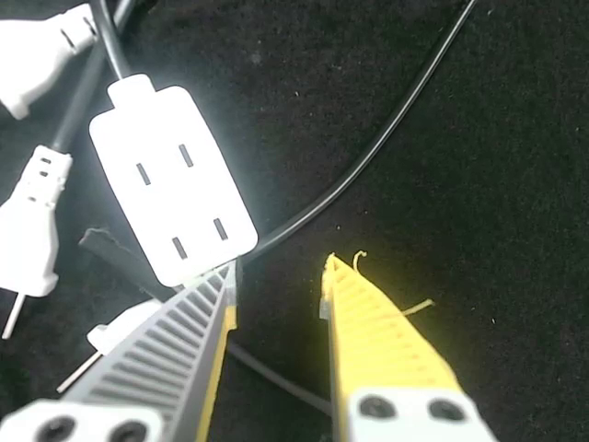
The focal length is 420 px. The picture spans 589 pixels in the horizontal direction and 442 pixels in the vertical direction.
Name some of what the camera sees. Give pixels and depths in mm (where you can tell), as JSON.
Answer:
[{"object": "white outlet block", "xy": [175, 198], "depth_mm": 110}, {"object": "black cord", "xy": [368, 157]}]

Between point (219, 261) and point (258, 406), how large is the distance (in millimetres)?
56

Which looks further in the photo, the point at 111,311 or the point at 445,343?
the point at 445,343

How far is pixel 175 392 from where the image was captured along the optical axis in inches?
3.22

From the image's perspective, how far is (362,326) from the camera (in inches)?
3.74

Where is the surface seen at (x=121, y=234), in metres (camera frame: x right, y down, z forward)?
(-0.048, 0.006, 0.124)

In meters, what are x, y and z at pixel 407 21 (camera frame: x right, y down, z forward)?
(0.042, -0.066, 0.143)

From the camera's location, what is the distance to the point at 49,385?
0.124 metres

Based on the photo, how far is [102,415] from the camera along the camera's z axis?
0.072 metres

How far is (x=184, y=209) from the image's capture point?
0.362ft

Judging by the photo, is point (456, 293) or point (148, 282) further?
point (456, 293)

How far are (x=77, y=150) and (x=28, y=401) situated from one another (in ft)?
0.246

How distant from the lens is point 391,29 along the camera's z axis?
14.2 centimetres

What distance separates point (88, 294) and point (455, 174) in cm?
12.7

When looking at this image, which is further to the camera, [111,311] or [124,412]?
[111,311]

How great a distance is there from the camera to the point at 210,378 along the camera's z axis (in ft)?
0.318

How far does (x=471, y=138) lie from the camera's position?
151 millimetres

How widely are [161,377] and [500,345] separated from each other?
0.422 ft
